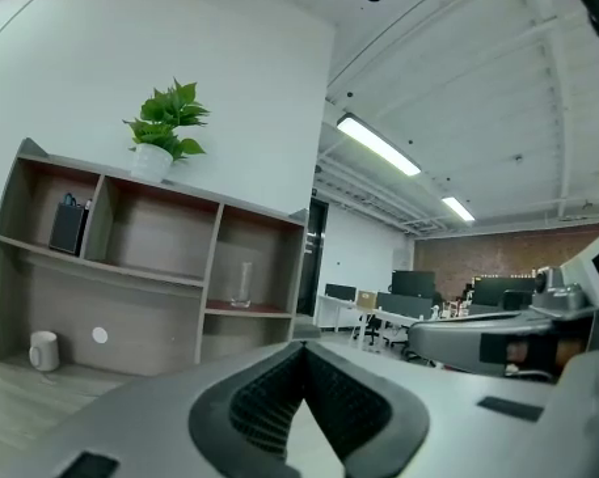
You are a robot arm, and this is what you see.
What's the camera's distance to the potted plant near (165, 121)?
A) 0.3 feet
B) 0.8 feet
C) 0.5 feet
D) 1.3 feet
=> D
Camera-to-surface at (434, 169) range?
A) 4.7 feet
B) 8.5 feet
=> B
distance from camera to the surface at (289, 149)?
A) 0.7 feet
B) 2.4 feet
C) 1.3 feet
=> B
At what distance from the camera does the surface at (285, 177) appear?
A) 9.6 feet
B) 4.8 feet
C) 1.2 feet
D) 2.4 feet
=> D
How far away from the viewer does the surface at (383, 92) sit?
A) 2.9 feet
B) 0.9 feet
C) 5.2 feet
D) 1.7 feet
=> C
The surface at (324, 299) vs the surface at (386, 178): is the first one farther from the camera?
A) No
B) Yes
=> B
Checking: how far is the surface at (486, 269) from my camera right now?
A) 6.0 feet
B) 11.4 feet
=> B
